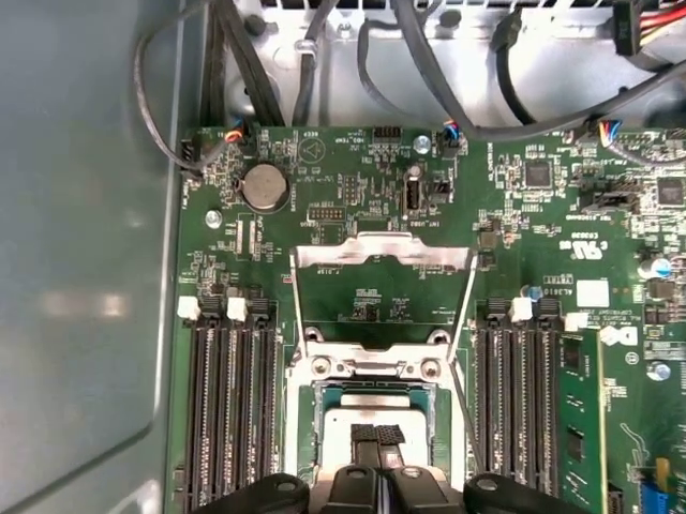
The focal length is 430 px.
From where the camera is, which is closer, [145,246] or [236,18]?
[145,246]

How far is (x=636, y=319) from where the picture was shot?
181 mm

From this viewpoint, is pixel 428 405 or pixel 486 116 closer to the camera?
pixel 428 405

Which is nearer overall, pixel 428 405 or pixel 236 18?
pixel 428 405

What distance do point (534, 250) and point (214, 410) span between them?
0.512 ft

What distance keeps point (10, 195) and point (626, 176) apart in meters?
0.227

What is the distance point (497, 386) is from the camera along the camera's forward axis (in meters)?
0.179

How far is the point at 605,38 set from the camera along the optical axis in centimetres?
21.0

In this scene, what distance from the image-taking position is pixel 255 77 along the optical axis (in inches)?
8.19

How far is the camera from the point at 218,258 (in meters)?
0.192

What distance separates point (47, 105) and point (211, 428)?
5.33 inches

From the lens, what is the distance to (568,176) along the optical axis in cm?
18.9

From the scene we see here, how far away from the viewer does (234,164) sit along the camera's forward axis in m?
0.196

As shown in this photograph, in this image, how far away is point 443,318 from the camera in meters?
0.185

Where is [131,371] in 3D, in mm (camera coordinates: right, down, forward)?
(-81, 41, 161)

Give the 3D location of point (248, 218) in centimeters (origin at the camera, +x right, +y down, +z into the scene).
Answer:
(-4.3, -2.0, 19.3)

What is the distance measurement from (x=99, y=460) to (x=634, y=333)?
214mm
